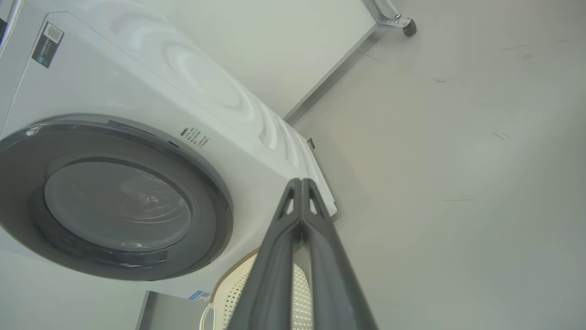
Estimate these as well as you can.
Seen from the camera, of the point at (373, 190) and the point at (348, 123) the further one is the point at (348, 123).
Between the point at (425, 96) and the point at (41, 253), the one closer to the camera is the point at (41, 253).
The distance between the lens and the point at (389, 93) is 79.2 centimeters.
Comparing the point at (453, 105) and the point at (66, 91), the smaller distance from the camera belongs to the point at (66, 91).
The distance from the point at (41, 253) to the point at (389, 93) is 110.0 centimeters.
